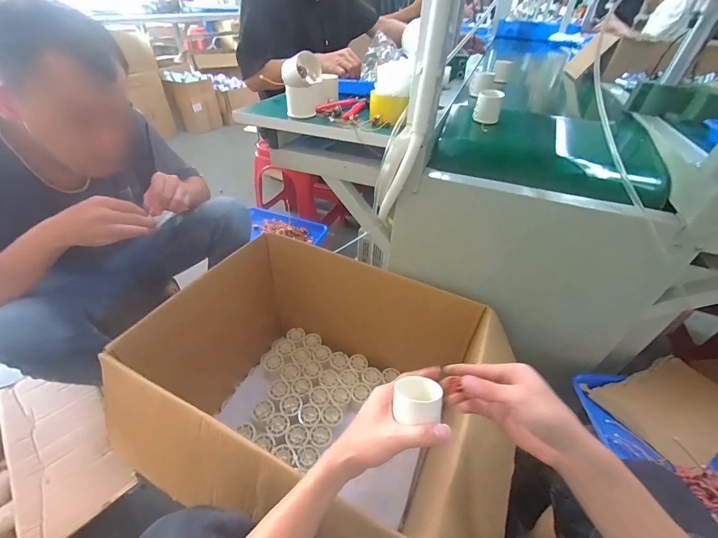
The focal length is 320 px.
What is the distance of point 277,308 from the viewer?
96.1 cm

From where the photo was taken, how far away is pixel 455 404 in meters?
0.37

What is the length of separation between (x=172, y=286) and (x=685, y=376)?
129.5cm

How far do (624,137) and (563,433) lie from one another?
32.04 inches

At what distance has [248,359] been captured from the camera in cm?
91.8

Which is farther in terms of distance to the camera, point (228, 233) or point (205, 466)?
point (228, 233)

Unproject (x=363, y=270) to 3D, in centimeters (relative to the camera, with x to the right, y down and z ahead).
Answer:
(1.1, 0.5, 78.7)

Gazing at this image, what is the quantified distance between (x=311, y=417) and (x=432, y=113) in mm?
723

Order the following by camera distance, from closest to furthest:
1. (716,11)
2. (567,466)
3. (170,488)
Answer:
(567,466) → (170,488) → (716,11)

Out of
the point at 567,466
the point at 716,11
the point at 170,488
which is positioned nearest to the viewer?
the point at 567,466

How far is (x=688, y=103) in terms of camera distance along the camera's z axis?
671 mm

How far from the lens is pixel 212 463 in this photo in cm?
45.8

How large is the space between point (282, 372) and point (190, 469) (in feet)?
1.29

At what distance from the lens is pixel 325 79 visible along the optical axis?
674 millimetres

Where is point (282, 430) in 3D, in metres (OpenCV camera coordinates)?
(-0.183, 0.387, 0.763)

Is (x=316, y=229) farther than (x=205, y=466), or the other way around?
(x=316, y=229)

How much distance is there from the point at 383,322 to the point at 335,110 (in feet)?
1.75

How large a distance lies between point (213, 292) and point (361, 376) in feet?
1.46

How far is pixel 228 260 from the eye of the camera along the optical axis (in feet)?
2.43

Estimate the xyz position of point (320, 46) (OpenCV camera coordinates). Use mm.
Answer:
(-129, -734, 1051)

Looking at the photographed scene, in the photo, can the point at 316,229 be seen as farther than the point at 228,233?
Yes

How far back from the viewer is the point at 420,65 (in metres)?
0.48

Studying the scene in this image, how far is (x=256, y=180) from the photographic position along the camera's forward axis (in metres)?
1.37
